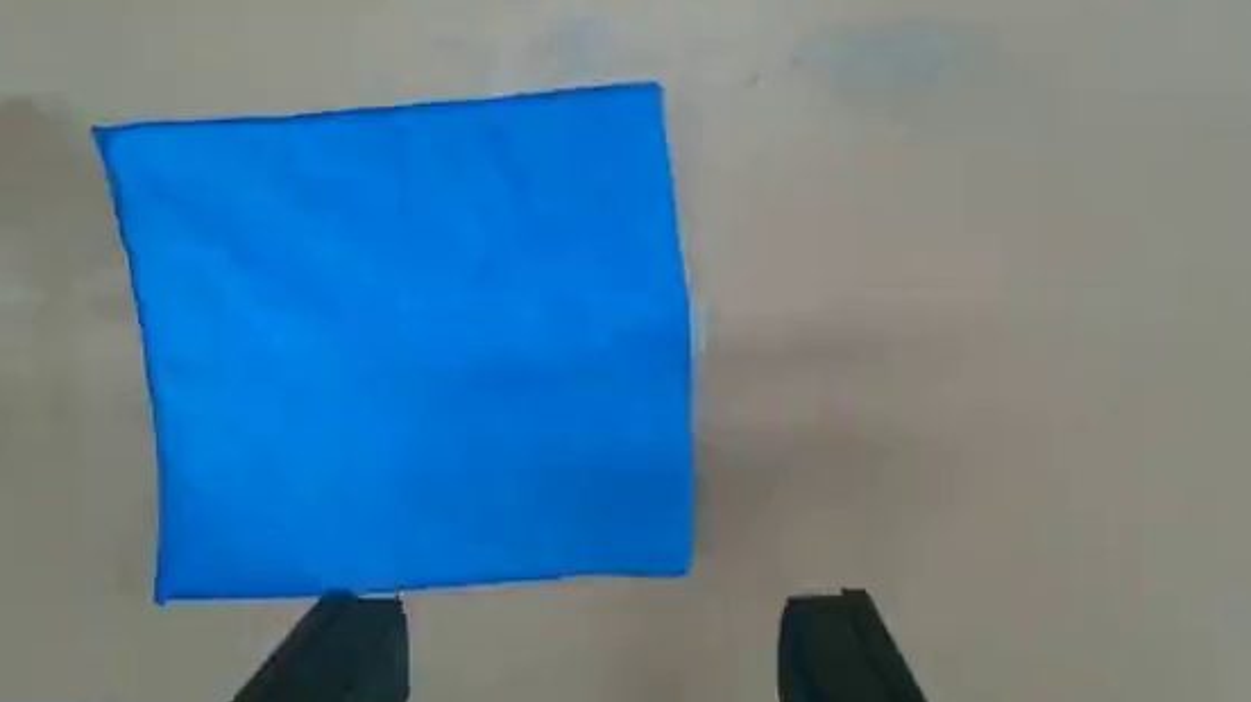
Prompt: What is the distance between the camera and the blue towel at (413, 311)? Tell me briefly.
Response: 60.9 cm.

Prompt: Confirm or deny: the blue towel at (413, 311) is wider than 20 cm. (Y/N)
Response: Y

